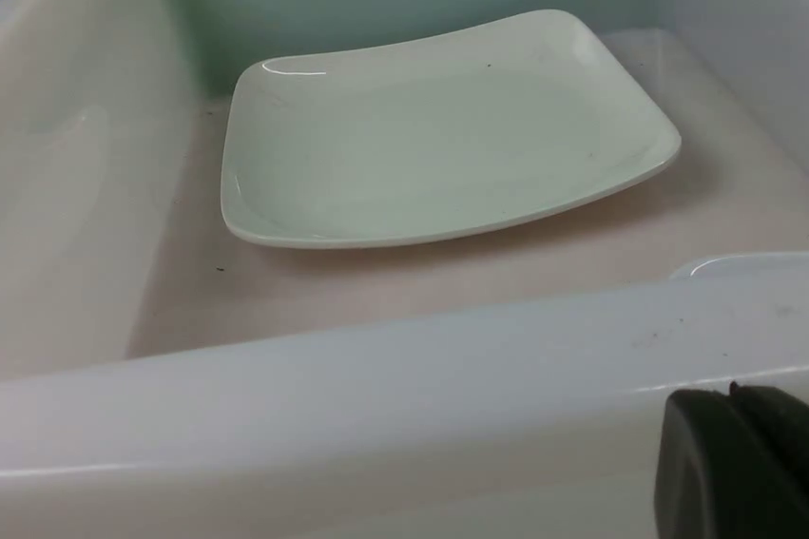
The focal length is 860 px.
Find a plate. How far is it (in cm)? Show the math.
Location: (451, 135)
Endpoints: (222, 174), (647, 96)
Span in pixels = sqrt((647 - 222)^2 + (174 - 96)^2) = 432 px
Physical span ≈ 23.7 cm
Distance = focal length * physical span / span in pixels = 860 * 23.7 / 432 = 47.2 cm
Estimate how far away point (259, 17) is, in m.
0.60
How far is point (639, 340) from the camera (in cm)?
15.1
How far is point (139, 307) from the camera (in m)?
0.41
